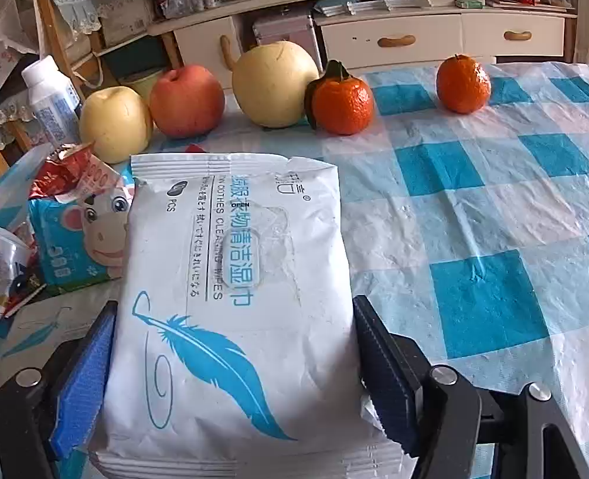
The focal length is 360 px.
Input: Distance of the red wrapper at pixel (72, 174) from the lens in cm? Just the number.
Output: 24.9
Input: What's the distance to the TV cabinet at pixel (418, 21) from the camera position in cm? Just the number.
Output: 109.0
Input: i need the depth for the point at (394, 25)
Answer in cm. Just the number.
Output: 110.8
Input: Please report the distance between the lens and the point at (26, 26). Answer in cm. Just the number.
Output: 100.6
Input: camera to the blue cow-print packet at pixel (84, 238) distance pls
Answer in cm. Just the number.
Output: 18.9
